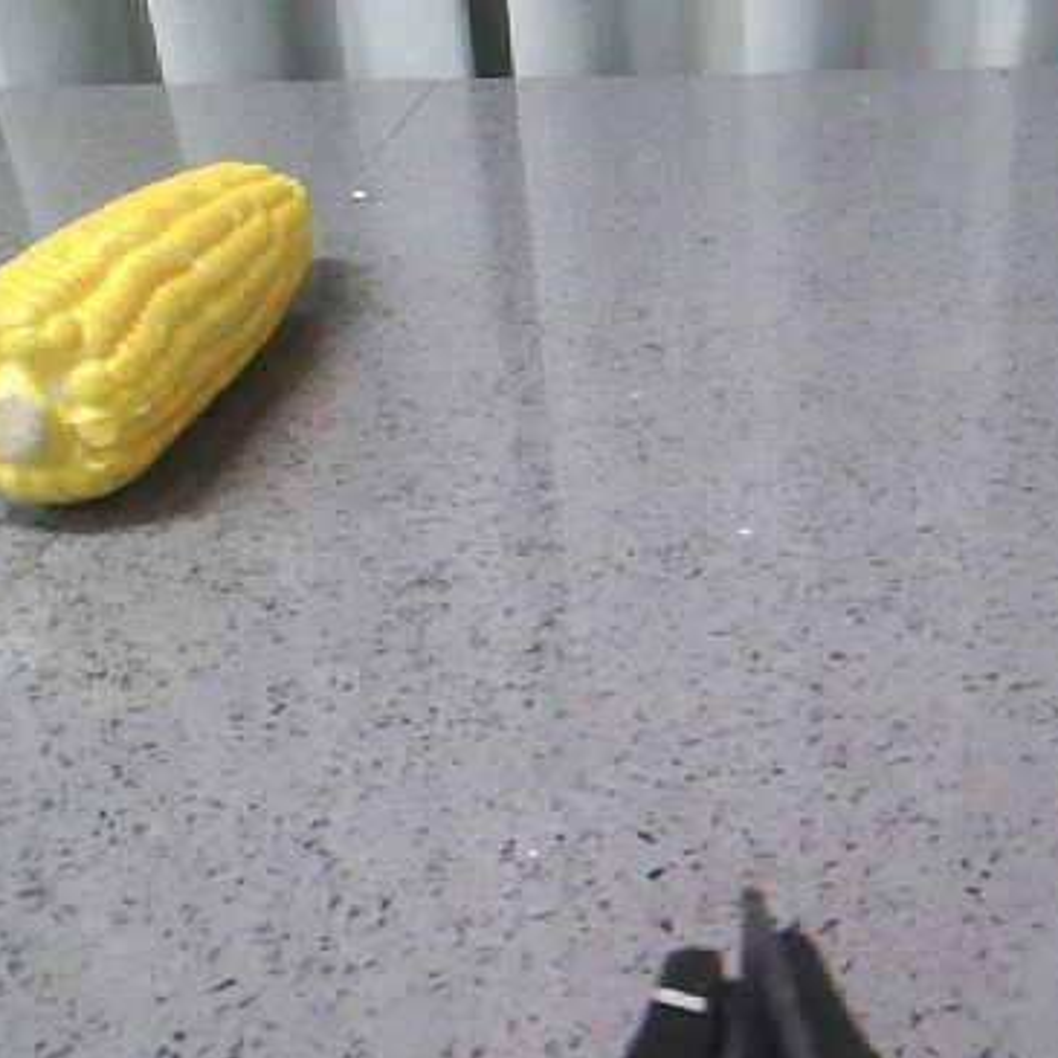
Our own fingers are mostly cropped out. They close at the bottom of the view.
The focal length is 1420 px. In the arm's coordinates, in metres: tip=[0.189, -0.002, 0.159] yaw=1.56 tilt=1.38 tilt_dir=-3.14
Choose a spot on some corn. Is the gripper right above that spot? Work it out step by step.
Corn: at (82, 355)
Where the gripper would land: below the picture
Error right in the picture ~ -0.136 m
Error up in the picture ~ 0.200 m
Picture right, in the arm's axes = (cos(yaw), sin(yaw)) = (cos(1.56), sin(1.56)) = (0.011, 1.000)
Picture up, in the arm's axes = (-sin(yaw), cos(yaw)) = (-1.000, 0.011)
Move = error right * picture right + error up * picture up = -0.136 * (0.011, 1.000) + 0.200 * (-1.000, 0.011) = (-0.201, -0.134) m
New position = tip + move = (0.189, -0.002) + (-0.201, -0.134) = (-0.012, -0.136) m
Distance to move = sqrt((-0.201)**2 + (-0.134)**2) = 0.242 m
Lined up (within 0.02 m)? 0.242 >= 0.02, so no
